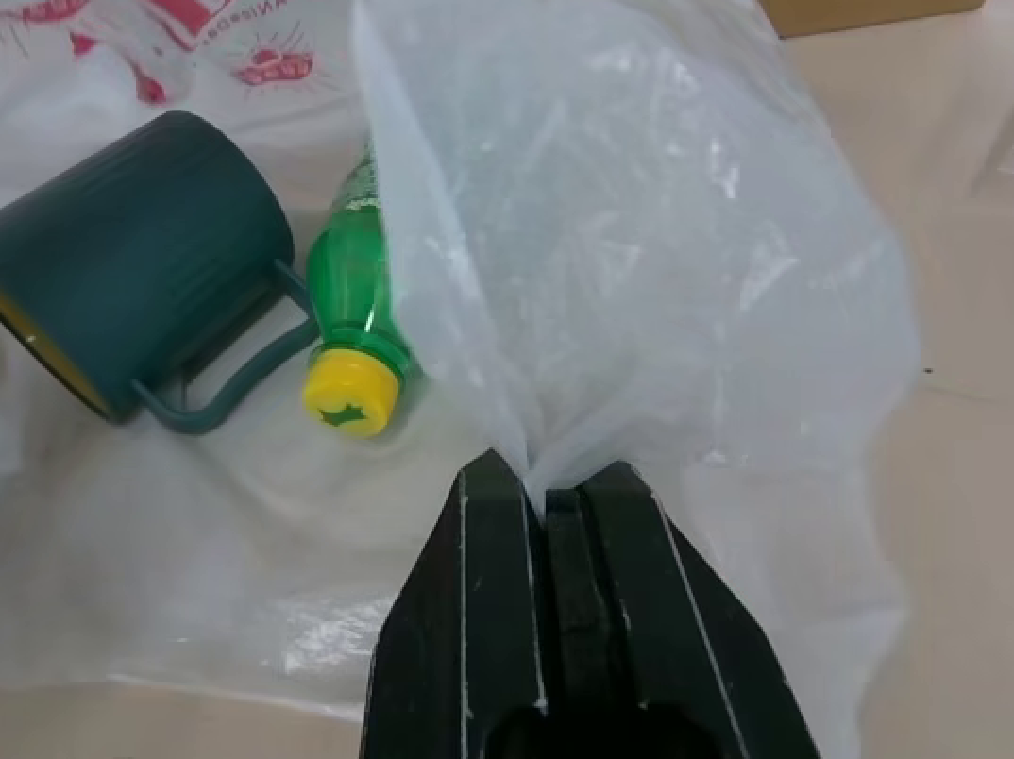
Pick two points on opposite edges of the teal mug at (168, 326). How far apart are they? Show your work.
Actual size ≈ 9.8 cm
Edge pixels: (75, 166), (223, 419)
Apparent size = √((223 - 75)² + (419 - 166)²) = 293 px
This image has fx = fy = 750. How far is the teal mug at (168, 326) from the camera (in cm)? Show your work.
Depth = focal length · actual size / apparent size = 750 · 9.8 / 293 = 25.1 cm
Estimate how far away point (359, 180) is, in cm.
26.0
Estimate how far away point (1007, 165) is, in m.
0.281
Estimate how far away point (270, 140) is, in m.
0.341
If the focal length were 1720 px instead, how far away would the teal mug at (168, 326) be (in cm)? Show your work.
Depth = focal length · actual size / apparent size = 1720 · 9.8 / 293 = 57.5 cm
